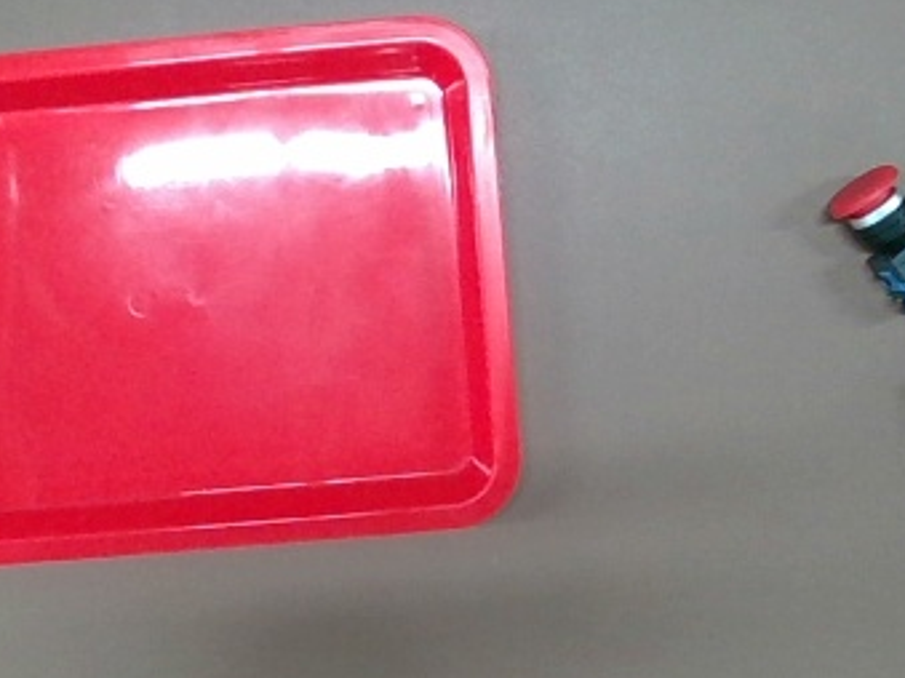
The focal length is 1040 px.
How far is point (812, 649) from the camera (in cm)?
57.9
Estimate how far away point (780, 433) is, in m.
0.567
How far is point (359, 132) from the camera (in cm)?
55.1
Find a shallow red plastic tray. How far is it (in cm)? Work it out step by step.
Pixel: (185, 276)
Endpoints: (163, 41), (206, 547)
Size in the image = sqrt((206 - 163)**2 + (547 - 41)**2) = 508 px
Real size ~ 26.1 cm
Depth = focal length * real size / size in the image = 1040 * 26.1 / 508 = 53.4 cm
